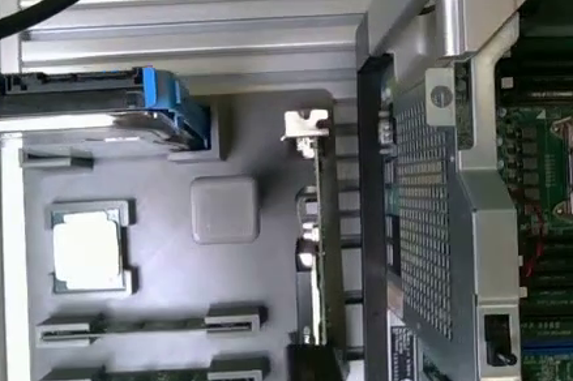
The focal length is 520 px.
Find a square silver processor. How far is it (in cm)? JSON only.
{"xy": [88, 262], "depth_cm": 34.4}
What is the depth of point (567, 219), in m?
0.345
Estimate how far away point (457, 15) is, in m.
0.204
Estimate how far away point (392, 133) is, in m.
0.324
